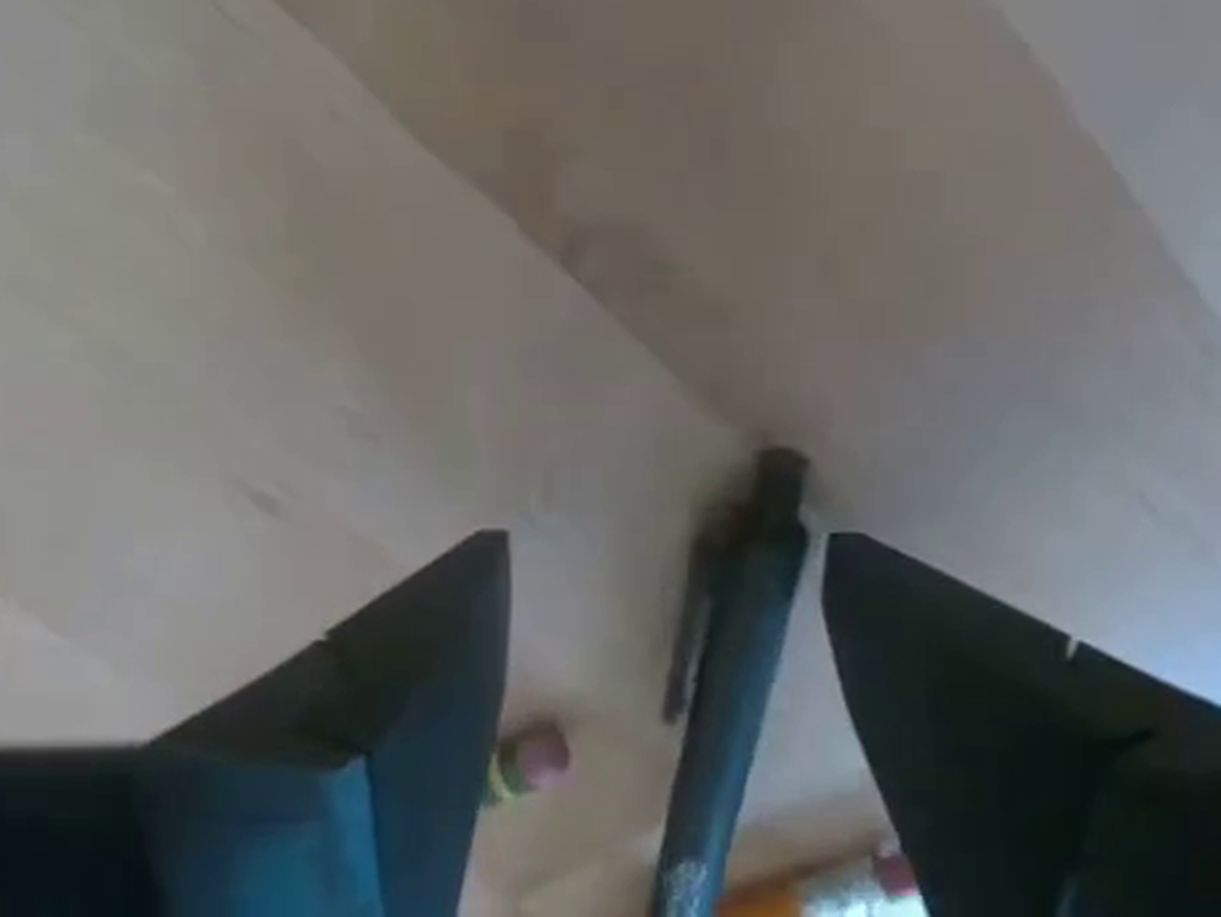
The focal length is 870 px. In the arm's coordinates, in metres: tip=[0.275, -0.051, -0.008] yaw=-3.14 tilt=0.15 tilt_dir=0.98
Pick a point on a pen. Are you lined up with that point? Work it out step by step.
Pen: at (734, 678)
Spot straight below the gripper: (684, 569)
Error right in the picture ≈ 0.007 m
Error up in the picture ≈ -0.013 m
Picture right, in the arm's axes = (cos(yaw), sin(yaw)) = (cos(-3.14), sin(-3.14)) = (-1.000, -0.002)
Picture up, in the arm's axes = (-sin(yaw), cos(yaw)) = (0.002, -1.000)
Move = error right × picture right + error up × picture up = 0.007 × (-1.000, -0.002) + (-0.013) × (0.002, -1.000) = (-0.007, 0.013) m
New position = tip + move = (0.275, -0.051) + (-0.007, 0.013) = (0.268, -0.038) m
Length of the move = √((-0.007)² + 0.013²) = 0.015 m
Lined up (within 0.02 m)? 0.015 < 0.02, so yes
